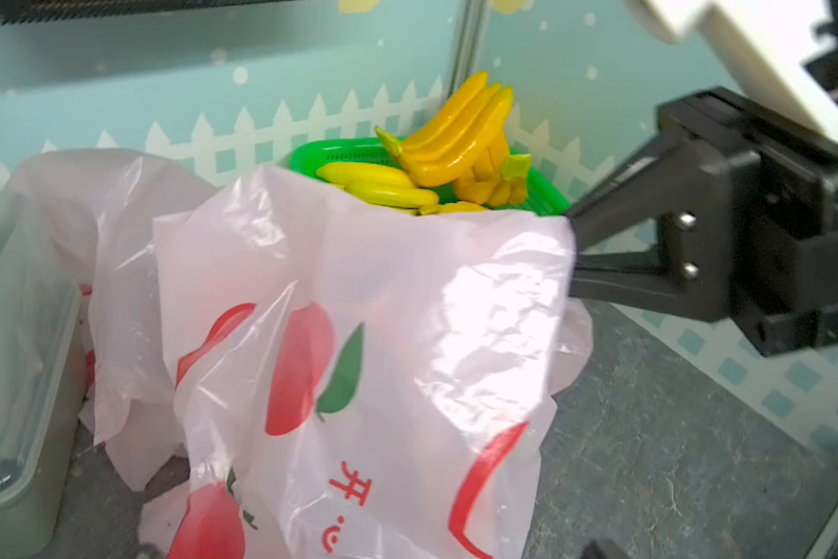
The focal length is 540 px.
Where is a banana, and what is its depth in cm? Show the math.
Position in the image: (371, 174)
Edge pixels: (317, 172), (408, 176)
Span in the image = √((408 - 317)² + (176 - 172)²) = 91 px
Real span ≈ 13.6 cm
Depth = focal length × real span / span in the image = 540 × 13.6 / 91 = 80.7 cm
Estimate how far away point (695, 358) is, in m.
0.76
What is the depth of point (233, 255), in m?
0.23
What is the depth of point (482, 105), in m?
0.81
